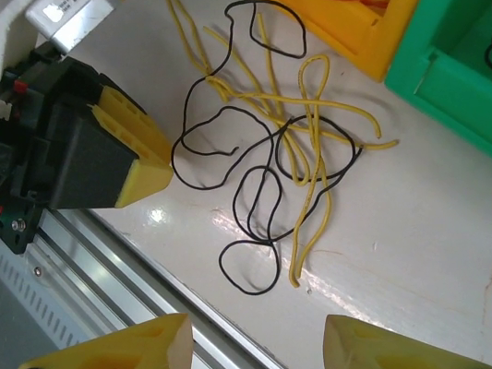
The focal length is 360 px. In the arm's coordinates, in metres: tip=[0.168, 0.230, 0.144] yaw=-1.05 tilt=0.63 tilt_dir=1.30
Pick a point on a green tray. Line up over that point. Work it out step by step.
Green tray: pixel (476, 101)
Where the gripper would land: (361, 253)
Gap right in the image ~ 0.054 m
Gap up in the image ~ 0.073 m
Image right, in the arm's axes = (cos(yaw), sin(yaw)) = (cos(-1.05), sin(-1.05)) = (0.498, -0.867)
Image up, in the arm's axes = (-sin(yaw), cos(yaw)) = (0.867, 0.498)
Move = gap right * image right + gap up * image up = 0.054 * (0.498, -0.867) + 0.073 * (0.867, 0.498) = (0.090, -0.010) m
Target = tip + move = (0.168, 0.230) + (0.090, -0.010) = (0.258, 0.220) m
Length of the move = sqrt(0.090**2 + (-0.010)**2) = 0.091 m
Lined up before the move (within 0.02 m)? 0.091 >= 0.02, so no
